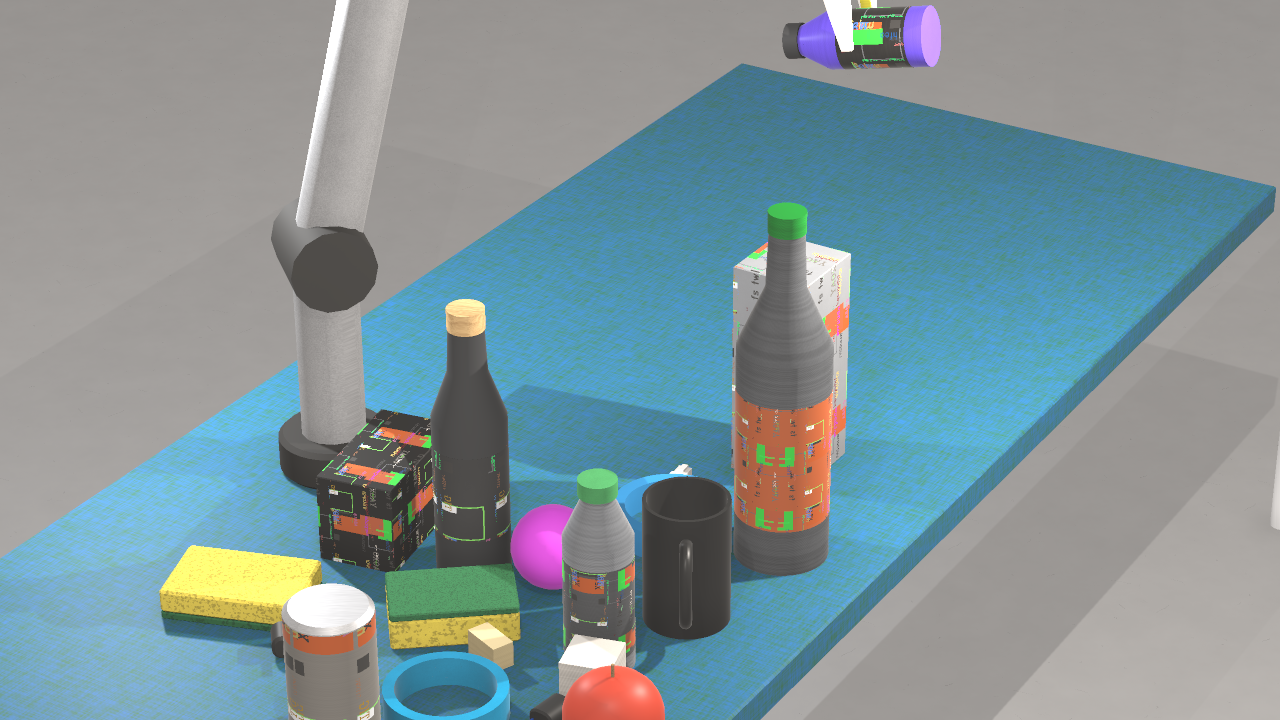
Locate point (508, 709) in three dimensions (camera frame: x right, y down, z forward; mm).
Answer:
(-96, 256, 2303)

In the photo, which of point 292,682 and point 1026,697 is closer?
point 292,682

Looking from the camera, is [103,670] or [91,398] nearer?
[103,670]

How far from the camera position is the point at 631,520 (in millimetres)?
2510

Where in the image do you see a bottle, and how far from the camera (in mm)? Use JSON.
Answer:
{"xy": [599, 565], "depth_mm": 2304}

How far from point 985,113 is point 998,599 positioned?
1.45m

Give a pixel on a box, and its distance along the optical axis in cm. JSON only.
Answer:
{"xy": [378, 494], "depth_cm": 245.5}

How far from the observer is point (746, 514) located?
2470 mm

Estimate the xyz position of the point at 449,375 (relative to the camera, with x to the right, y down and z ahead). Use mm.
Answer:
(-146, 12, 2404)

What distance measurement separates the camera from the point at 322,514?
2.48 metres

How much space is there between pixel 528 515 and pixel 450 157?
2495mm

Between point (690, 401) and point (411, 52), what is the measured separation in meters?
2.63

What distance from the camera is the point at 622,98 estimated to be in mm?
5094

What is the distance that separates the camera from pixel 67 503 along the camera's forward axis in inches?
156.30

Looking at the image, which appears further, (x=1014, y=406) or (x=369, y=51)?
(x=1014, y=406)

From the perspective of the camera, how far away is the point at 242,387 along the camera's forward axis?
4.24 m

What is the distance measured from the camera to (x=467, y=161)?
16.011 ft

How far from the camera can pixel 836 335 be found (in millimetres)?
2578

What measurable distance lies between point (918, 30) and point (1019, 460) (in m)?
0.39
